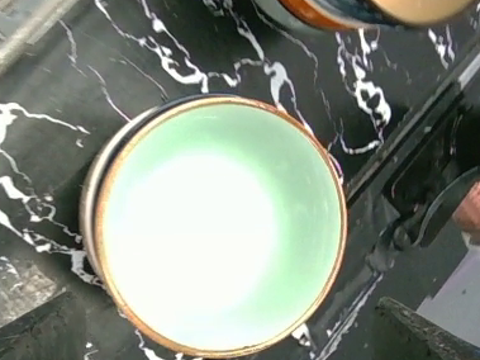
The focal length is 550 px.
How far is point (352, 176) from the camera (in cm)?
42.3
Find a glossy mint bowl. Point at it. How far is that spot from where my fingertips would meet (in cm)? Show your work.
Where the fingertips would meet: at (225, 305), depth ≈ 14.9 cm
Glossy mint bowl: at (215, 208), depth ≈ 27.8 cm
Forward = object depth − fingertip depth = 27.8 − 14.9 = 12.9 cm
Right of the fingertips ≈ -0.7 cm
Down from the fingertips ≈ -3.3 cm
Distance = √(forward² + right² + down²) = √(12.9² + (-0.7)² + (-3.3)²) = 13.3 cm
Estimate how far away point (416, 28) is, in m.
0.268
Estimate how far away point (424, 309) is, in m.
0.480
